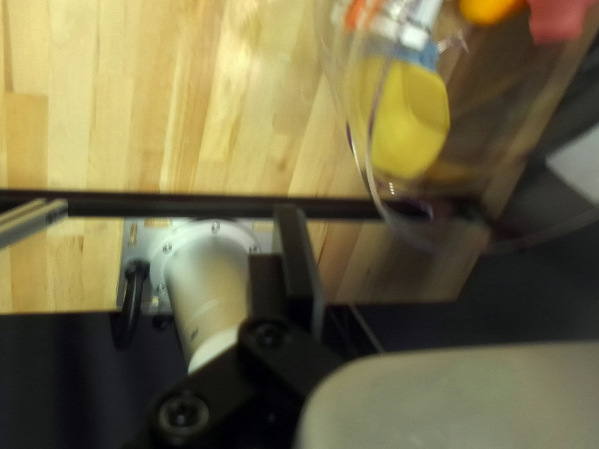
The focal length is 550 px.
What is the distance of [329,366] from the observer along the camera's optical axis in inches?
3.54

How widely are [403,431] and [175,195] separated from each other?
1.652 ft

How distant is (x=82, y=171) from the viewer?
49.9 centimetres

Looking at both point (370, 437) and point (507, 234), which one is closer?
point (370, 437)

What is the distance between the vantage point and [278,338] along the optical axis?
0.101 m

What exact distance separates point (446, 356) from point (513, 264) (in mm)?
695

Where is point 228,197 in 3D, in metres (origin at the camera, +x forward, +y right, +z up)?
(0.575, -0.075, 0.029)

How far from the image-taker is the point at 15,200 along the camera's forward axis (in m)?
0.476

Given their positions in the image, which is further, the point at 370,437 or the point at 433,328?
the point at 433,328

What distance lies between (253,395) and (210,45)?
1.419 feet

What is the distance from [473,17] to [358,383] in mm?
506

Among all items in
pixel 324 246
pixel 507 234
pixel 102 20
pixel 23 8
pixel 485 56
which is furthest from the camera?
pixel 507 234

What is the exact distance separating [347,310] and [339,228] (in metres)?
0.365

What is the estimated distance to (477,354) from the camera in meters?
0.081

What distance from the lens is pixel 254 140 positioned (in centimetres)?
54.8

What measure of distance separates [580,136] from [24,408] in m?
0.695

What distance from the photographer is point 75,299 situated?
22.70 inches

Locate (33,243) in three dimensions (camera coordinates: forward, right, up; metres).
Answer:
(0.521, -0.266, -0.019)

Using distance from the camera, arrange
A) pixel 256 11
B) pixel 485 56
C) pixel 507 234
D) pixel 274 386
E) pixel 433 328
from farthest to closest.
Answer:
1. pixel 433 328
2. pixel 507 234
3. pixel 485 56
4. pixel 256 11
5. pixel 274 386

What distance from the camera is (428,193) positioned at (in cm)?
67.2

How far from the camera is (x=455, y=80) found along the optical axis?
0.594 meters

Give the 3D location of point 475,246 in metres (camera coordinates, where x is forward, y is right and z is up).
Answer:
(0.737, 0.221, -0.028)

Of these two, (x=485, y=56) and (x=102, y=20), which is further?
(x=485, y=56)
